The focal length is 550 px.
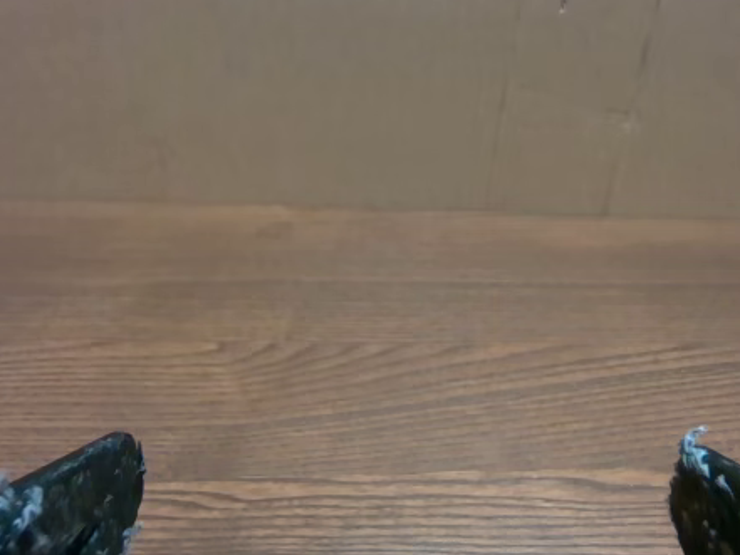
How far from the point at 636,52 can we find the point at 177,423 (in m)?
0.558

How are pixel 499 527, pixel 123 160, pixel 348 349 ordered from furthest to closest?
pixel 123 160 > pixel 348 349 > pixel 499 527

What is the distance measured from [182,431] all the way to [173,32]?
40.1 centimetres

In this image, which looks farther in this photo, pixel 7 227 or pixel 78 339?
pixel 7 227

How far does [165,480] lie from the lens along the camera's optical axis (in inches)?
11.86

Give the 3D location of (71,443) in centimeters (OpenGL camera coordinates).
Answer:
(-16.9, -9.4, -32.3)

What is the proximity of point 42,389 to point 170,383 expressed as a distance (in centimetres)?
7.7

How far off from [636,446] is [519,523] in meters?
0.101

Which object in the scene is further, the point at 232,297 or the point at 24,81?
the point at 24,81

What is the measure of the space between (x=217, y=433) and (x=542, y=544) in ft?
0.632

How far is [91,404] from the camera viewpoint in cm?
35.0

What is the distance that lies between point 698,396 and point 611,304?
119 millimetres

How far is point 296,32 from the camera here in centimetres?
54.3

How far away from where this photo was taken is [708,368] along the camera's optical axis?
15.34 inches

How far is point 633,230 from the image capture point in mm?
601

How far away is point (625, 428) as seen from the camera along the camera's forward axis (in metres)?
0.336

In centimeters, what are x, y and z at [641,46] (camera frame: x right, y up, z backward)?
(28.7, 24.5, -54.9)

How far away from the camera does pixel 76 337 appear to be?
0.409 metres

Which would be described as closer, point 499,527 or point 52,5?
point 499,527

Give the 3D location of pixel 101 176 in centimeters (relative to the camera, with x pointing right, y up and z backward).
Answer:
(-29.0, 11.0, -61.6)

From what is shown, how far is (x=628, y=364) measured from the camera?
392 mm

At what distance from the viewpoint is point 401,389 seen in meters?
0.365

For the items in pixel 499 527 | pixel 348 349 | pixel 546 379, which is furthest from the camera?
pixel 348 349
